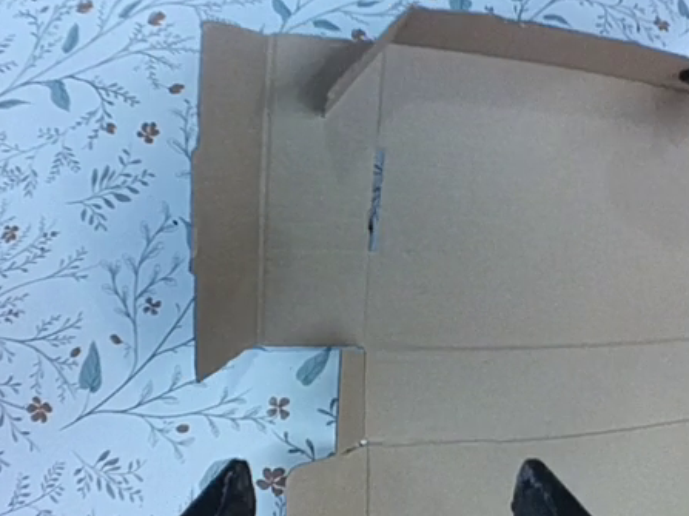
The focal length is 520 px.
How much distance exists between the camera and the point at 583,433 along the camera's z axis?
312 mm

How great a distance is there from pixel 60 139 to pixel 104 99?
0.147 ft

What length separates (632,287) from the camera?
0.32 meters

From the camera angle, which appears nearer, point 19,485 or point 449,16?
point 449,16

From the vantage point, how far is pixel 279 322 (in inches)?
12.26

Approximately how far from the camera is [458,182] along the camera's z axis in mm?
296

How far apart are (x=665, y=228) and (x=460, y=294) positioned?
15.2 cm

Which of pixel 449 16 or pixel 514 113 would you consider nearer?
pixel 449 16

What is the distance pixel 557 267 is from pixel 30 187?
1.220 feet

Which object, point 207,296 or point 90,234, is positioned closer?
point 207,296

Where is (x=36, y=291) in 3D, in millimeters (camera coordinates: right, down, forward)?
(-214, 27, 324)

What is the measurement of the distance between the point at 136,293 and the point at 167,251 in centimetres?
3.4

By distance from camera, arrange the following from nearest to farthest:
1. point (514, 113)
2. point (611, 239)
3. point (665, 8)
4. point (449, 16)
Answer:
point (449, 16)
point (514, 113)
point (611, 239)
point (665, 8)

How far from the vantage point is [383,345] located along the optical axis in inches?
12.56

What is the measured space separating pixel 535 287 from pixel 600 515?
0.548 feet

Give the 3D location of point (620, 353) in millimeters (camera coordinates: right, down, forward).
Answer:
(189, 69, 325)

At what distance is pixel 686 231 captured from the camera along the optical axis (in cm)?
31.2

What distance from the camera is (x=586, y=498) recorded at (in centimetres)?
30.2

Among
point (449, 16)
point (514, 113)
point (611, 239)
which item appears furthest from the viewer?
point (611, 239)

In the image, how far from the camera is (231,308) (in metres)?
0.28

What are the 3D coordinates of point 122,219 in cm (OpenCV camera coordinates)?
(-15.2, -2.4, 33.8)

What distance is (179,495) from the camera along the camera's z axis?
298 millimetres

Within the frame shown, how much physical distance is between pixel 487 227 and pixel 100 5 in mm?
361
